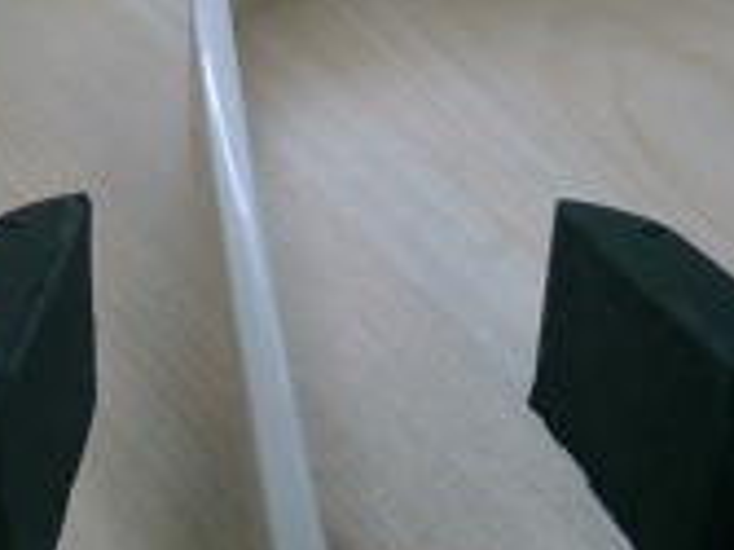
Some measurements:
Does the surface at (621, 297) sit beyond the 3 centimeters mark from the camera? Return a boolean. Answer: True
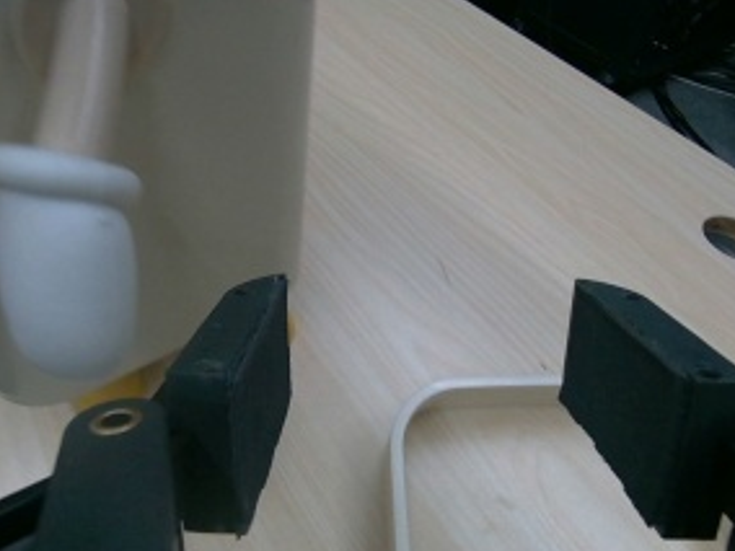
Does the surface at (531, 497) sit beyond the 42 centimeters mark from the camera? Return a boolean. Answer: False
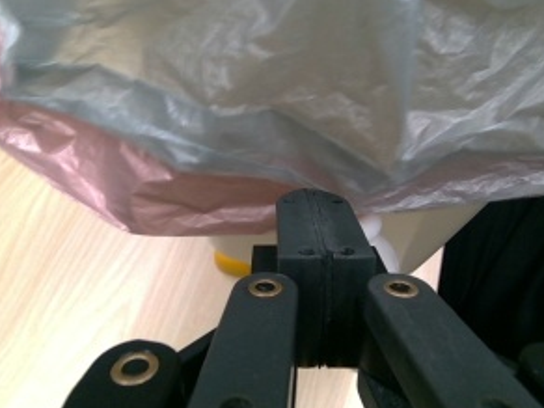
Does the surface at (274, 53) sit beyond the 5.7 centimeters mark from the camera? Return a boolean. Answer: True
